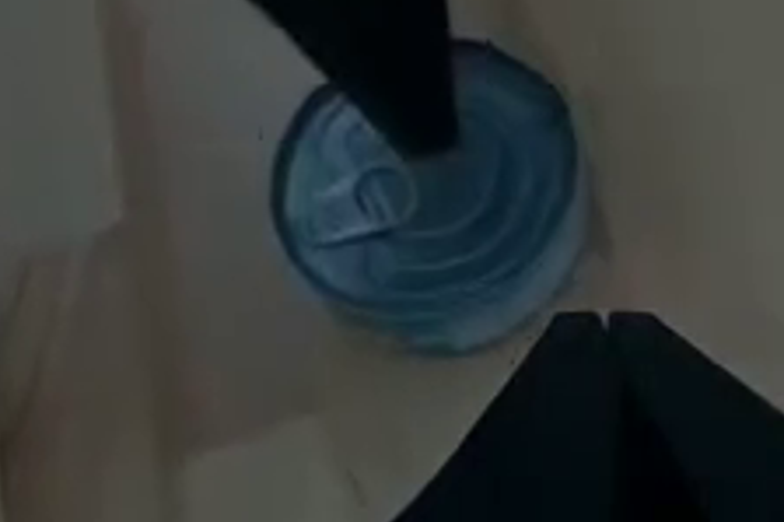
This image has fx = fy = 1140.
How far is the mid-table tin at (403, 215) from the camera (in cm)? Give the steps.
Real size: about 8.4 cm
Endpoints: (288, 255), (579, 155)
Size in pixels = sqrt((579 - 288)^2 + (255 - 155)^2) = 308 px
Depth = focal length * real size / size in pixels = 1140 * 8.4 / 308 = 31.1 cm
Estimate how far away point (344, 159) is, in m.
0.31
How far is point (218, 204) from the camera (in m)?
0.35
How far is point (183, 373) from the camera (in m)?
0.33
